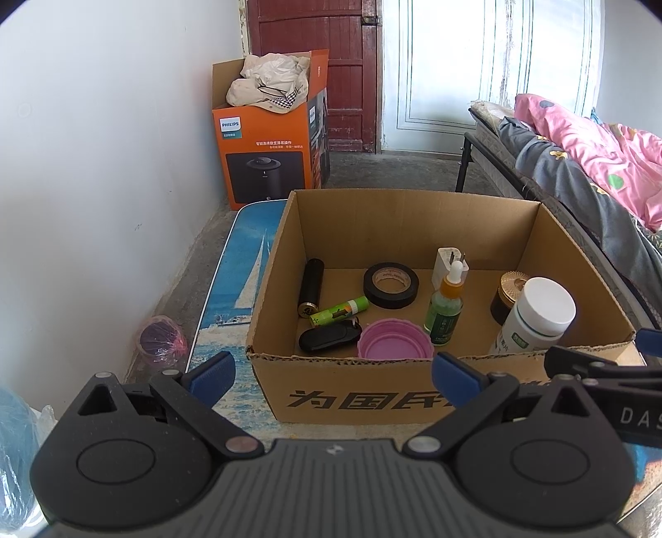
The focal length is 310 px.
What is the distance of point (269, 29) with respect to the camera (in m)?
1.390

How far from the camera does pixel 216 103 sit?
42.78 inches

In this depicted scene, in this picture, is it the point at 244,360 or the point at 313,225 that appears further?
the point at 313,225

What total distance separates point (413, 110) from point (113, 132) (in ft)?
5.613

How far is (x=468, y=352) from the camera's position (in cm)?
29.2

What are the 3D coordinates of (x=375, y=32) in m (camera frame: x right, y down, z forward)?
(0.251, -1.485, 1.376)

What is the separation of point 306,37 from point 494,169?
1.375 metres

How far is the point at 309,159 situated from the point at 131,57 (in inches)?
32.58

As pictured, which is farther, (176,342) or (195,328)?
(195,328)

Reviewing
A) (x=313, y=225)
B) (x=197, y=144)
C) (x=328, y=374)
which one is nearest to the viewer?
(x=328, y=374)

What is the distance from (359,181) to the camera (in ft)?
5.326

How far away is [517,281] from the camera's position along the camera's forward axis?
30.2 cm

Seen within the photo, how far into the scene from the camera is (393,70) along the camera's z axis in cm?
154.8

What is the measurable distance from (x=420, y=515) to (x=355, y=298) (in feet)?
0.963

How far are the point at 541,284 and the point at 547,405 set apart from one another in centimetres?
18.4

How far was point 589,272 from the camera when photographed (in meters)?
0.223

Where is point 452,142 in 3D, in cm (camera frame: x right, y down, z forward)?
(80.9, -94.4, 181.6)

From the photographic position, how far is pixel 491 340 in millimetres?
301

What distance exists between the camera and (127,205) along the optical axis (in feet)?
2.537

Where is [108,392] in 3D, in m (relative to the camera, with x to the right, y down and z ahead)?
(-0.070, 0.034, 0.072)

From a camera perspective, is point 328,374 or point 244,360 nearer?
point 328,374

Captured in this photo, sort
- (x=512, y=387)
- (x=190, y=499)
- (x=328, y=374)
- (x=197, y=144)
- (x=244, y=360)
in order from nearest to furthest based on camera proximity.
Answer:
(x=190, y=499), (x=512, y=387), (x=328, y=374), (x=244, y=360), (x=197, y=144)

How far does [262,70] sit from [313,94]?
0.290 metres
